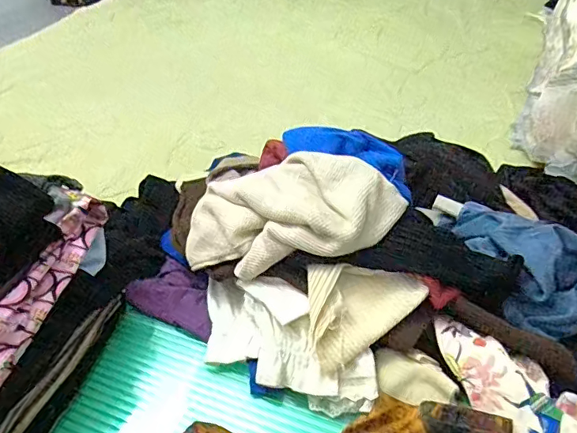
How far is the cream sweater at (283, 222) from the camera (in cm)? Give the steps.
Opposite edges: (185, 254), (402, 197)
Physical span ≈ 29.6 cm
Span in the image = √((402 - 185)² + (254 - 197)²) = 224 px
Focal length ≈ 480 px
Depth = focal length · physical span / span in the image = 480 · 29.6 / 224 = 63.4 cm
